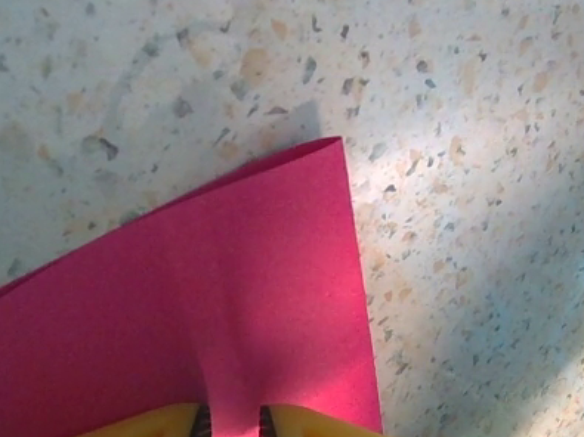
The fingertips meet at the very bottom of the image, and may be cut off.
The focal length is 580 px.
claw alignment to the paper near (222, 301) (centimeters; positive means right and up) ... [-0.2, 2.4]
